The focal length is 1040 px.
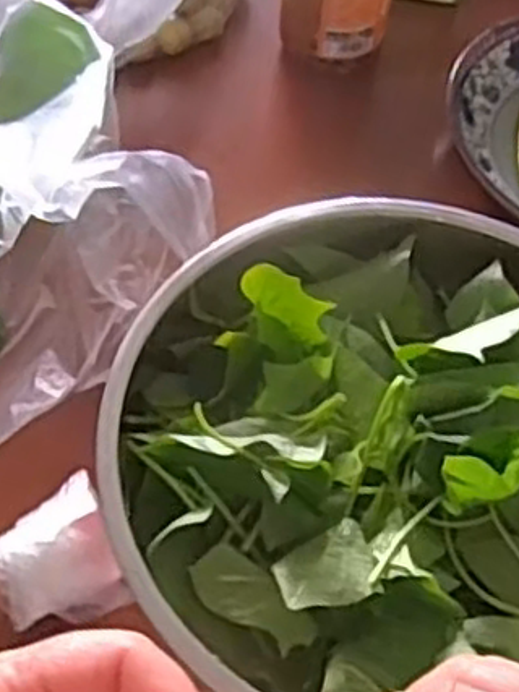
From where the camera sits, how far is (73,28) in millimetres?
569

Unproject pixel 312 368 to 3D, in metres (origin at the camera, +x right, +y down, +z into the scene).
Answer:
(0.024, 0.010, 0.480)

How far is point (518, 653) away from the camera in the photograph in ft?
1.35

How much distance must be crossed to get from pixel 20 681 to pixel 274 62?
0.55m

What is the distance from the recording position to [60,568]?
0.48 meters

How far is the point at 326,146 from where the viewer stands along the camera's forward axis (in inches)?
27.42

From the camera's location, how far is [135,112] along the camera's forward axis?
69.7cm

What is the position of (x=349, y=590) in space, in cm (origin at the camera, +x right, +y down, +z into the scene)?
(3.6, 9.6, 41.9)

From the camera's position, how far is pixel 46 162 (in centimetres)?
51.4

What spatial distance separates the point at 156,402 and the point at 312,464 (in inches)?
3.85

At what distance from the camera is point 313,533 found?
44.7cm

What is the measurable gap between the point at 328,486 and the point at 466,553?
0.07 m

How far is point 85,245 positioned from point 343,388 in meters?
0.19

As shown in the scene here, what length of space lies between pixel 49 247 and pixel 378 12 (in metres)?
0.27

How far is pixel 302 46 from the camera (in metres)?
0.69

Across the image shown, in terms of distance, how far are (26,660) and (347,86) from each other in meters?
0.56

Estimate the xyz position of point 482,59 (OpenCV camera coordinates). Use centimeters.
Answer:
(14.8, -19.0, 67.3)

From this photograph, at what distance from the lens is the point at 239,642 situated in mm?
443

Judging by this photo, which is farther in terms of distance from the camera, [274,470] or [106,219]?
[106,219]
